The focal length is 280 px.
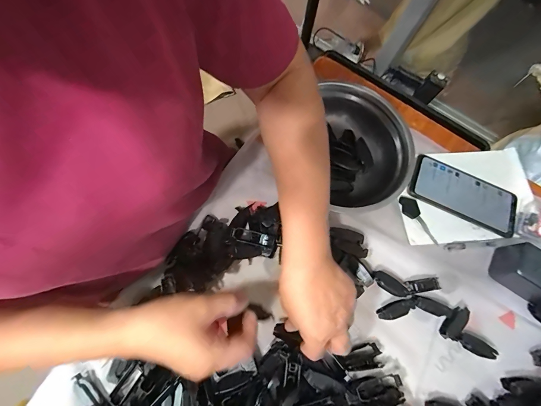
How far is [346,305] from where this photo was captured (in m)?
0.283

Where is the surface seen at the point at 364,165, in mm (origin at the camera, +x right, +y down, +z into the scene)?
(145, -58, 430)

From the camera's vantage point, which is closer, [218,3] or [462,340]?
[218,3]

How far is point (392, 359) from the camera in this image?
357 mm

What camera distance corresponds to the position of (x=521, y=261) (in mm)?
379

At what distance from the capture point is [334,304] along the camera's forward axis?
27.5cm

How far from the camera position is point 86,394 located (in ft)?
0.969

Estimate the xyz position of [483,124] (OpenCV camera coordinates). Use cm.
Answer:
(90.3, -33.1, 118.0)

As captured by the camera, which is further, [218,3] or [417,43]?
[417,43]

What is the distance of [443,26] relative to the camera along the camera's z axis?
101.9cm

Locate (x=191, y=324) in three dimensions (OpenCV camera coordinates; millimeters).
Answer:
(-69, 106, 242)

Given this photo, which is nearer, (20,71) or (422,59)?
(20,71)

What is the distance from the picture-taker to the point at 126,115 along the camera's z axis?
179 mm

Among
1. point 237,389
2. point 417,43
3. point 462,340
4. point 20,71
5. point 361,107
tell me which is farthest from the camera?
point 417,43

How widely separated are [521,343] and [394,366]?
185mm

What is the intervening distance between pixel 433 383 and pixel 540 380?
14.3 cm

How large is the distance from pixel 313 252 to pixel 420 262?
0.663ft

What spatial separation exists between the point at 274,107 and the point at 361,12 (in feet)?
5.105

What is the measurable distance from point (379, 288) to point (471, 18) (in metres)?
1.063

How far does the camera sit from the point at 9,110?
14.6cm

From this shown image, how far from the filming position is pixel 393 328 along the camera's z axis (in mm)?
367

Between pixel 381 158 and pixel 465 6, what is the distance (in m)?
0.915

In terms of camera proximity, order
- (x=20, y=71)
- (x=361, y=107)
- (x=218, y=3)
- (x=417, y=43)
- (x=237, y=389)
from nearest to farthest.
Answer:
1. (x=20, y=71)
2. (x=218, y=3)
3. (x=237, y=389)
4. (x=361, y=107)
5. (x=417, y=43)
